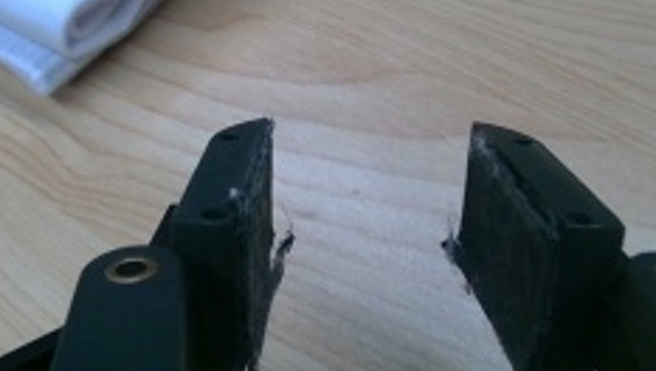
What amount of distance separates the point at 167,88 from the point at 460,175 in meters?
0.090

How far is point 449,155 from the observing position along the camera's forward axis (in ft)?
0.523

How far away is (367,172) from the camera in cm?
15.9

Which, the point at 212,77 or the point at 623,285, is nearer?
the point at 623,285

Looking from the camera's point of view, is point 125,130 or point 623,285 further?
point 125,130

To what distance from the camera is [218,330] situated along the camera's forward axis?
7.1cm

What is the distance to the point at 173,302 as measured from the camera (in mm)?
61

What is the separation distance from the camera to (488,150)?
8.2 cm

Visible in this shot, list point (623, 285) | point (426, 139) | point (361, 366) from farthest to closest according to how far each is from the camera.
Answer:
1. point (426, 139)
2. point (361, 366)
3. point (623, 285)

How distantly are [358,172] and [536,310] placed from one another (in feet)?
0.301

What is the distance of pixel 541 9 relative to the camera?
0.605ft

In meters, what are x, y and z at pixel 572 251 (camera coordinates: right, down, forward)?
(0.026, 0.007, 0.066)

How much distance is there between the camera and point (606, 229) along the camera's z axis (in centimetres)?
6.4

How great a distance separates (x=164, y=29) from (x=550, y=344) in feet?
0.533

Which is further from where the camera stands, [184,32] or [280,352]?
[184,32]

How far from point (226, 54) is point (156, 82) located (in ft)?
0.075

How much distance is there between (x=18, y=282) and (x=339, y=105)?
95 mm

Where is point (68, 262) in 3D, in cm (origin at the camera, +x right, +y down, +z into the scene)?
(-6.5, 1.9, 15.3)

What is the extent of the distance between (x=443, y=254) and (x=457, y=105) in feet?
0.149

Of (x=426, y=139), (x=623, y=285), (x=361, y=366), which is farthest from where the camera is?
(x=426, y=139)

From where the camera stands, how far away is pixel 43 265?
15.4 centimetres

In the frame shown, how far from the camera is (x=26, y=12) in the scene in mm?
161

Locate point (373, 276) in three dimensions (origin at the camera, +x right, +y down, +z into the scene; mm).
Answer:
(10, 21, 144)
